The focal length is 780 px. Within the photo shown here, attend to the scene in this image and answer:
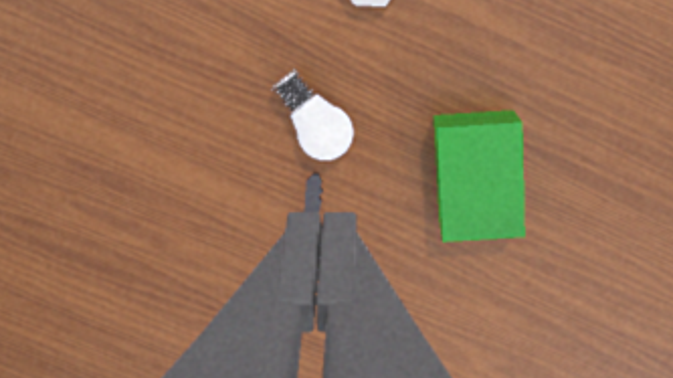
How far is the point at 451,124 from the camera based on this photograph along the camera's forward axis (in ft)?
0.90

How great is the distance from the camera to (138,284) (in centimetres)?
32.2

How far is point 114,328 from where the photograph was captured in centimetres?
32.9

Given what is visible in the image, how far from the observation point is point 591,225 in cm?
30.1

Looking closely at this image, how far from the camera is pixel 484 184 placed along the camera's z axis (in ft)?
0.91

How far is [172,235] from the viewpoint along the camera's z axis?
0.31 metres

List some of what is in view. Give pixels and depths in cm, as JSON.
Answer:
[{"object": "block", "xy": [479, 176], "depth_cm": 27.6}, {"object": "bulb", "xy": [314, 118], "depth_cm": 27.8}]

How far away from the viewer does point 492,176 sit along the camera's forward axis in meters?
0.28
